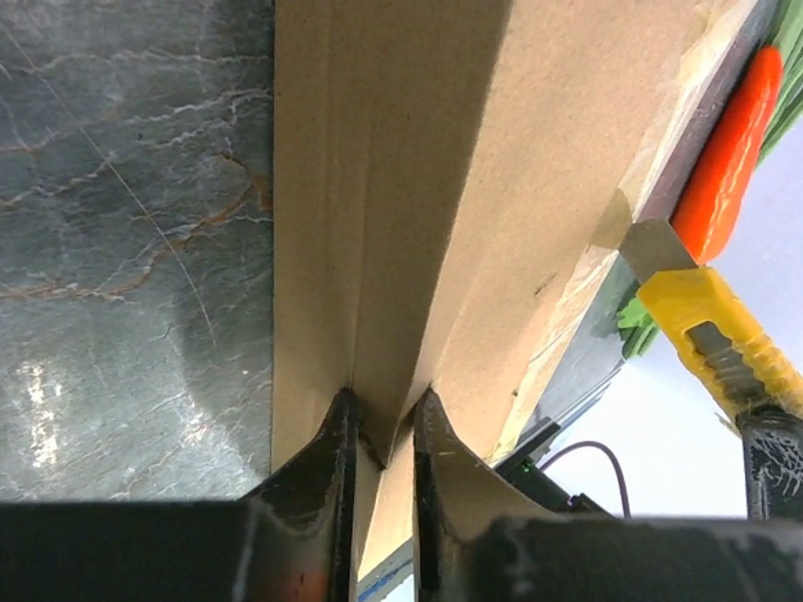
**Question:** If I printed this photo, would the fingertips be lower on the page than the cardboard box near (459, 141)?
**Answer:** Yes.

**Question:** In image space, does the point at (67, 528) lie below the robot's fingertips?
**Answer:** Yes.

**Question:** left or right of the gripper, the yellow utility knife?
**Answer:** I'd say right.

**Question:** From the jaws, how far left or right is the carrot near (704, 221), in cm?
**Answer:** 23.4 centimeters to the right or so.

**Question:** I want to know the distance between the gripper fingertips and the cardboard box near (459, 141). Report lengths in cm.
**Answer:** The cardboard box is 8.7 centimeters away.

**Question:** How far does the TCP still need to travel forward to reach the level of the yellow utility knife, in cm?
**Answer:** That'd be 0.9 centimeters.

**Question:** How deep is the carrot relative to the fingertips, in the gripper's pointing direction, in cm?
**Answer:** Looks like 23.9 centimeters.

